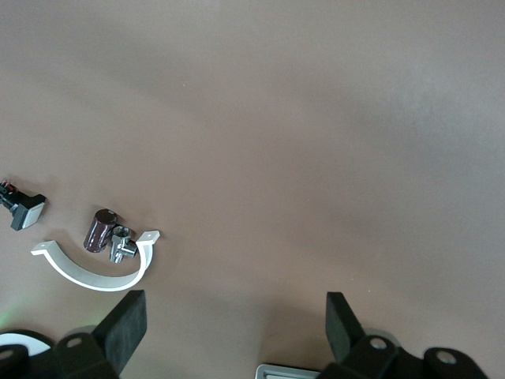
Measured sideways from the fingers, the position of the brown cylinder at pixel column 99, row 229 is 20 centimetres to the left.
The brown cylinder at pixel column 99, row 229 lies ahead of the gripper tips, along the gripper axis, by 25 centimetres.
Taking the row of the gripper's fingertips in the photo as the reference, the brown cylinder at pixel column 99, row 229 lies above it.
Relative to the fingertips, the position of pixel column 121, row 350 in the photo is lower.
